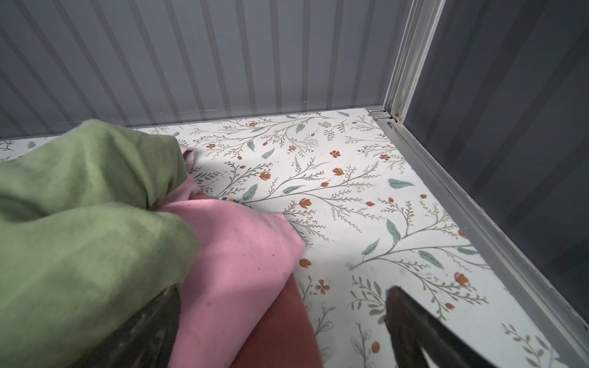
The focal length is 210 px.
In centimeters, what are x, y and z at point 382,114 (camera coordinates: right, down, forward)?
(21.2, -13.1, 44.4)

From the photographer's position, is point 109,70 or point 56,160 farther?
point 109,70

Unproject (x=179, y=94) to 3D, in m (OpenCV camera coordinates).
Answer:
(-0.216, -0.165, 0.428)

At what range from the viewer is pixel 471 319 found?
0.556ft

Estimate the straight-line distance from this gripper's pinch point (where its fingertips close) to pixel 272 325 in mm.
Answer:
67

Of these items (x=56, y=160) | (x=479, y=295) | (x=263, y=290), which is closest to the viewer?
(x=56, y=160)

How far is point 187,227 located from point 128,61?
434 mm

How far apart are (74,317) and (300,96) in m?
0.45

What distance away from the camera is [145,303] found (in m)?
0.09

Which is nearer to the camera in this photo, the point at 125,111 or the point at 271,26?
the point at 271,26

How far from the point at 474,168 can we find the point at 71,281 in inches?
16.86

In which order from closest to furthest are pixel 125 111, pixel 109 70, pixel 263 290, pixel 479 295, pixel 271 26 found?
1. pixel 263 290
2. pixel 479 295
3. pixel 271 26
4. pixel 109 70
5. pixel 125 111

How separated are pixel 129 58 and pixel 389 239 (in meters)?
0.51

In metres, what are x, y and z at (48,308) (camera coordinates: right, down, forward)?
(-0.073, 0.038, 0.064)

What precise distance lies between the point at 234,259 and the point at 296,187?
145mm

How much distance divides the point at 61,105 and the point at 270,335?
585 millimetres

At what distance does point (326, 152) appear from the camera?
33.3cm

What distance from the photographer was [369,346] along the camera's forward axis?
0.16 meters

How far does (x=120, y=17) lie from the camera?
341mm

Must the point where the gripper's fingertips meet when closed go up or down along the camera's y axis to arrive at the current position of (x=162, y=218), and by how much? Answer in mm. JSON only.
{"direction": "up", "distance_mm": 34}

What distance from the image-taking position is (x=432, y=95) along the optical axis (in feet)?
1.23

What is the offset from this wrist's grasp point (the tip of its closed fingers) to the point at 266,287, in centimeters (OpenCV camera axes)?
(-1.2, 2.4, 5.8)

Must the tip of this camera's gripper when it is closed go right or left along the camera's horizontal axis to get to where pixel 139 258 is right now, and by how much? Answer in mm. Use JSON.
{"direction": "left", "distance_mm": 56}

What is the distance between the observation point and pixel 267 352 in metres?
0.14

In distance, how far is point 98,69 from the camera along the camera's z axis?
0.39 meters

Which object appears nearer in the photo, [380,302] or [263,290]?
[263,290]

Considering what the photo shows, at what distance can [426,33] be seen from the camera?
0.37 m
